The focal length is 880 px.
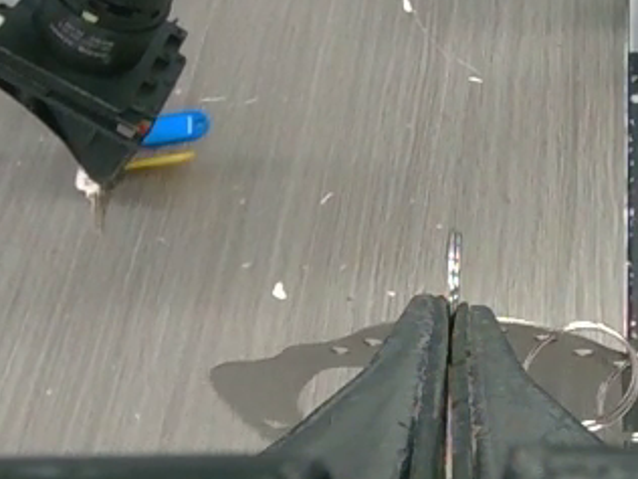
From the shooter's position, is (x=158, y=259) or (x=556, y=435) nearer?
(x=556, y=435)

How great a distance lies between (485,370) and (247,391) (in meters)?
0.375

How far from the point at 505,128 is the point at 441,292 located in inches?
4.65

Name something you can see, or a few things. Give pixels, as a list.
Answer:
- keyring (453,263)

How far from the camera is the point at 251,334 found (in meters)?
0.487

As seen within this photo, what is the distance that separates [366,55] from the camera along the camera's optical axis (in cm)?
57.8

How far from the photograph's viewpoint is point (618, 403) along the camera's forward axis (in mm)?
424

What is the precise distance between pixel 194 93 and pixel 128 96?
0.125m

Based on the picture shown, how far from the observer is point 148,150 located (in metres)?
0.568

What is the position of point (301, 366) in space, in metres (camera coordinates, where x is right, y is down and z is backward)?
(-0.007, 0.067, -0.470)

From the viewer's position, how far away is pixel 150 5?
1.381 ft

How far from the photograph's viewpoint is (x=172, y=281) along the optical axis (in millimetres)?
515

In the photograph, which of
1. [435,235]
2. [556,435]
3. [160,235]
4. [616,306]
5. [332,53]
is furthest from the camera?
[332,53]

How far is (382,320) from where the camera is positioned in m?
0.476

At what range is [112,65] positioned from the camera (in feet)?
1.493

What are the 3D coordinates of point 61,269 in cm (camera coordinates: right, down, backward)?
(-14.6, 1.7, -53.5)

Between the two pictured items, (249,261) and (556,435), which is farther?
(249,261)

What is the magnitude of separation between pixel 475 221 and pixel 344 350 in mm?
105
